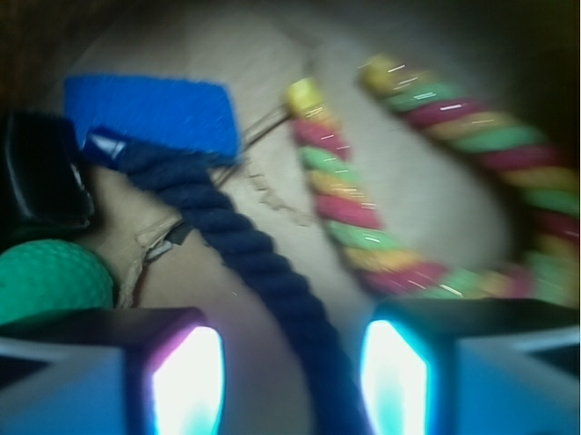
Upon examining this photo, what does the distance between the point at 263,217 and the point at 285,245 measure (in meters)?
0.014

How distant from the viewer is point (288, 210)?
119 millimetres

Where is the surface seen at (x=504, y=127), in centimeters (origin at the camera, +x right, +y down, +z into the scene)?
(8.0, -3.3, 9.9)

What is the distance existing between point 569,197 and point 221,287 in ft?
0.414

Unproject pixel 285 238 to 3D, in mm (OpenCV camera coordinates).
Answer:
(4, 7, 118)

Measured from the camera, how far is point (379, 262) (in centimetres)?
10.3

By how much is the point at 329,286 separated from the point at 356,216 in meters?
0.030

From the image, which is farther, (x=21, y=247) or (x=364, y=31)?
(x=364, y=31)

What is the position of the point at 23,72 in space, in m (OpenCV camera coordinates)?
(-0.110, -0.065, 0.117)

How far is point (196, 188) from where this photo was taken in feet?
0.346

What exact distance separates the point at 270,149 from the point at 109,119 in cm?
6.0

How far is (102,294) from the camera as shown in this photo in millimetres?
98

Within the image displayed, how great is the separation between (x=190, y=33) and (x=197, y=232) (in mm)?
86

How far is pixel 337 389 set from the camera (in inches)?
4.22

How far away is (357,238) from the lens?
10.6 cm

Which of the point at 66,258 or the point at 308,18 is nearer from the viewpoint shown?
the point at 66,258

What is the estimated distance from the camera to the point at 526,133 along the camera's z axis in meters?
0.098

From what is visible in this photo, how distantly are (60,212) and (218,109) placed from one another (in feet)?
0.204

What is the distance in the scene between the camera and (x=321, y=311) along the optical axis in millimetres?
111

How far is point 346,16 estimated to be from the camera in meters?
0.125
